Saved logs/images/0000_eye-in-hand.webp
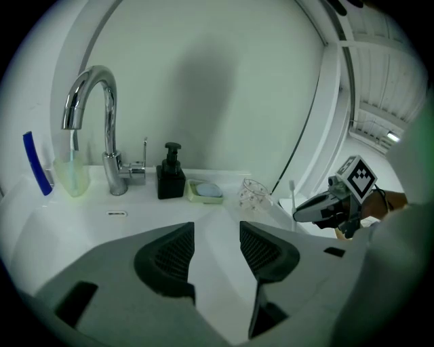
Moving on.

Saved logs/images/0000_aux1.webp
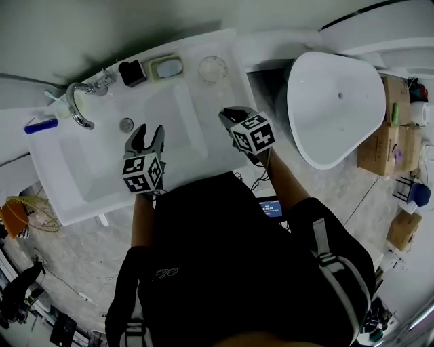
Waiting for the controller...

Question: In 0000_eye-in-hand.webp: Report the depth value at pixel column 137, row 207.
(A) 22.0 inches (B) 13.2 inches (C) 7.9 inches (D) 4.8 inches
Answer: C

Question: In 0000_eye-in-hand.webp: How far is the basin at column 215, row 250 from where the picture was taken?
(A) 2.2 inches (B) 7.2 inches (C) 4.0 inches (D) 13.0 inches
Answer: B

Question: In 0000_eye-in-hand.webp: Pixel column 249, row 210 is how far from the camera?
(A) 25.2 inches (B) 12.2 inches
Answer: B

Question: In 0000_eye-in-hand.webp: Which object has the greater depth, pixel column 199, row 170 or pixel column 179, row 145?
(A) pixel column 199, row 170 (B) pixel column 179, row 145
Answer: A

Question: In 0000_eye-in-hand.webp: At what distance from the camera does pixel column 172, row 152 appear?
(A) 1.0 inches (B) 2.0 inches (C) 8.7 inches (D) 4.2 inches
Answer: C

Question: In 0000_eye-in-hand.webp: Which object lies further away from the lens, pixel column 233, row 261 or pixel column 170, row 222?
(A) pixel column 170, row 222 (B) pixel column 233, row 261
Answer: A

